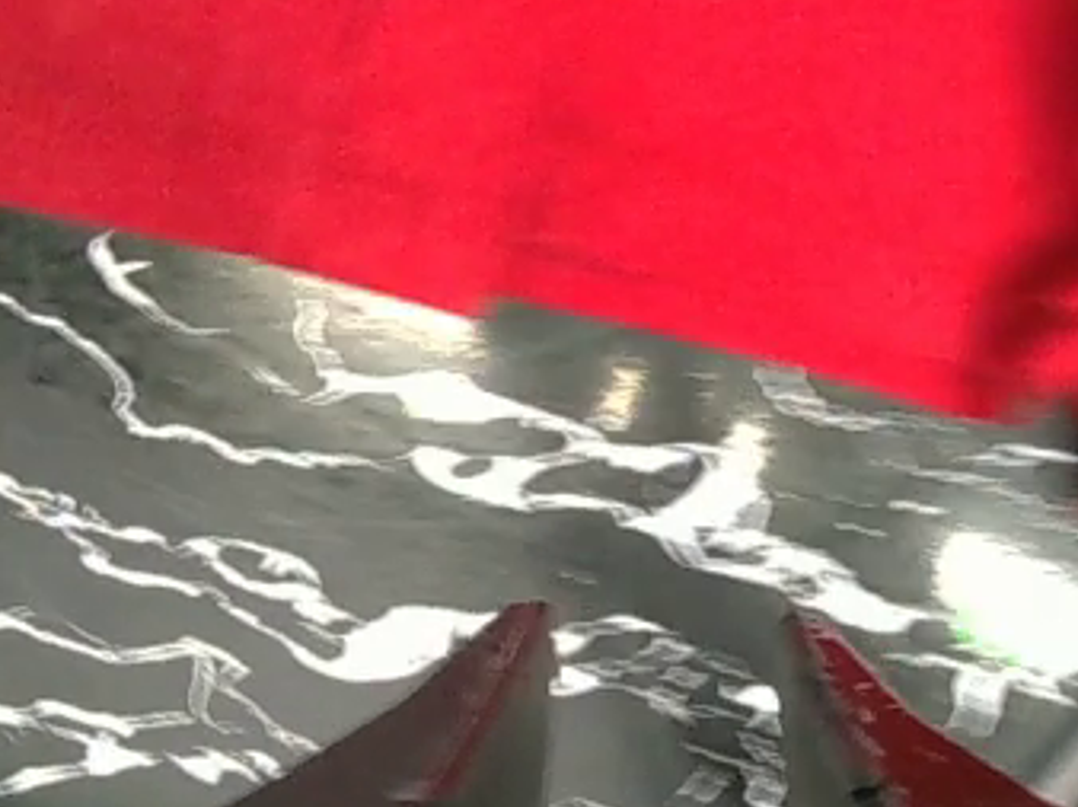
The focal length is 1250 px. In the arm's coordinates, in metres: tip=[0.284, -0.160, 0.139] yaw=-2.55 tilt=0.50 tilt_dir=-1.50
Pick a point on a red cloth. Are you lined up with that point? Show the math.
Red cloth: at (913, 52)
Spot straight below the gripper: (516, 322)
Error right in the image ≈ 0.082 m
Error up in the image ≈ 0.054 m
Image right, in the arm's axes = (cos(yaw), sin(yaw)) = (cos(-2.55), sin(-2.55)) = (-0.830, -0.558)
Image up, in the arm's axes = (-sin(yaw), cos(yaw)) = (0.558, -0.830)
Move = error right × image right + error up × image up = 0.082 × (-0.830, -0.558) + 0.054 × (0.558, -0.830) = (-0.038, -0.091) m
Goal = tip + move = (0.284, -0.160) + (-0.038, -0.091) = (0.246, -0.251) m
Distance to move = √((-0.038)² + (-0.091)²) = 0.099 m
Lined up (within 0.02 m)? 0.099 ≥ 0.02, so no
